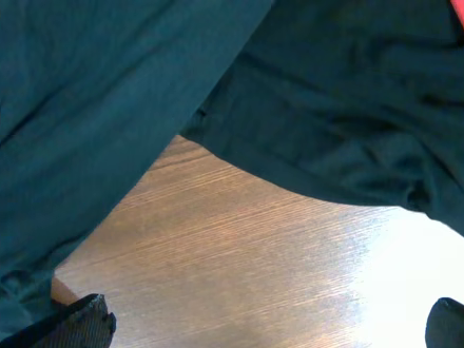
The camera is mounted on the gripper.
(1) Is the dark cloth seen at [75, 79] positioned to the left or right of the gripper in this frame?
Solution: left
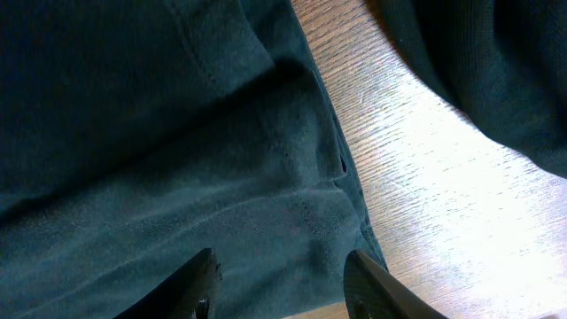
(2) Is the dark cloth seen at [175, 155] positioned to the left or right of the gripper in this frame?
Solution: left
